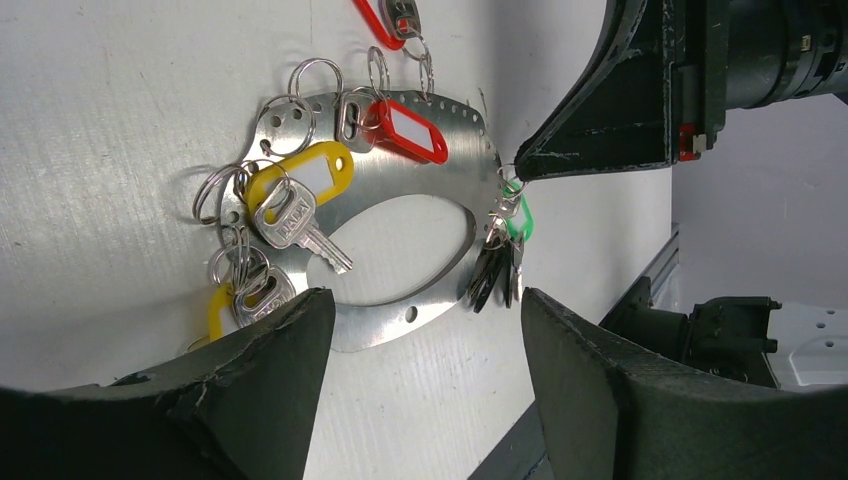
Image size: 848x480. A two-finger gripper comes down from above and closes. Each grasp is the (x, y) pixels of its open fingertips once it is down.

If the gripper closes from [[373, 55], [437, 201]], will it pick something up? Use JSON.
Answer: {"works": false, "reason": "slips"}

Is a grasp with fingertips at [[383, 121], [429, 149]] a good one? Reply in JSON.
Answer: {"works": false, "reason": "too_narrow"}

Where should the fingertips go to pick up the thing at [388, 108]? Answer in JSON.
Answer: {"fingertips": [[345, 87], [454, 175]]}

